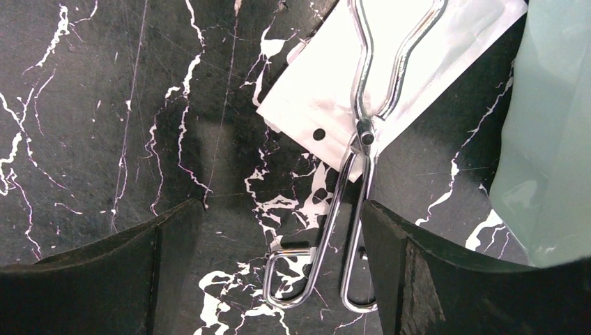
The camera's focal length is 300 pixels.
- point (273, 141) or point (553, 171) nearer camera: point (553, 171)
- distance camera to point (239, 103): 13.1 centimetres
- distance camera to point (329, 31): 11.8 centimetres
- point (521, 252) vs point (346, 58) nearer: point (346, 58)
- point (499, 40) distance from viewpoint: 12.2 centimetres
